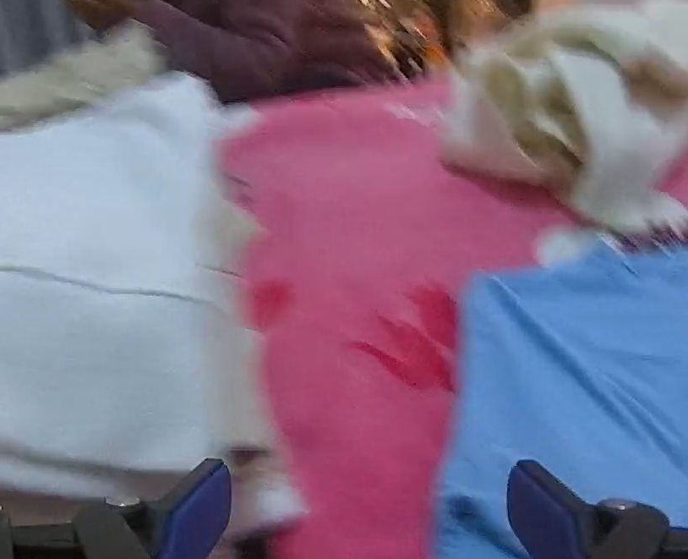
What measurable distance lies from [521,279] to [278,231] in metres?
0.208

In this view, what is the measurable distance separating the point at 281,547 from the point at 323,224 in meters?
0.305

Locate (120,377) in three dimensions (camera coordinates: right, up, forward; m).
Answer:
(-0.070, -0.030, 0.187)

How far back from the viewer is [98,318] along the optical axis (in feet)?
0.632

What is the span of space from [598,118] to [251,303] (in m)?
0.316

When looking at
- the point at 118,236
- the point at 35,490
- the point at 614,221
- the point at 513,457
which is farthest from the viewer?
the point at 614,221

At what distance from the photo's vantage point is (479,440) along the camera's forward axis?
311 mm

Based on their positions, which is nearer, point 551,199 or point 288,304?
point 288,304

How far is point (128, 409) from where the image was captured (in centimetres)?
18.5

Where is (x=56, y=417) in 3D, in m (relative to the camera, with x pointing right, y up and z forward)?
(-0.086, -0.039, 0.171)

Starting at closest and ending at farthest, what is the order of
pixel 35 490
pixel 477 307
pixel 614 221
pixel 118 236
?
pixel 35 490
pixel 118 236
pixel 477 307
pixel 614 221

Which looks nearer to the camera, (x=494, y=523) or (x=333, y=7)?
(x=494, y=523)

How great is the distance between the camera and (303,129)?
70.7cm

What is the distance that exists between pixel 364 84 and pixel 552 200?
2.130ft

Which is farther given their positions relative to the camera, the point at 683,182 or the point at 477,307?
the point at 683,182

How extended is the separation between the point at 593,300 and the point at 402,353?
134mm

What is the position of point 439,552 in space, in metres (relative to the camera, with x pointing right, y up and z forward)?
(0.043, -0.123, 0.264)

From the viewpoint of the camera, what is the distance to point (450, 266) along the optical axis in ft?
1.517

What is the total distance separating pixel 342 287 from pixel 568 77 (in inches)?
10.45

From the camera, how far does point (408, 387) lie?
1.190 feet

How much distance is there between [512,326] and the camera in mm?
382

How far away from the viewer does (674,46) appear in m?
0.530

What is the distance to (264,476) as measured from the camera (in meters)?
0.290
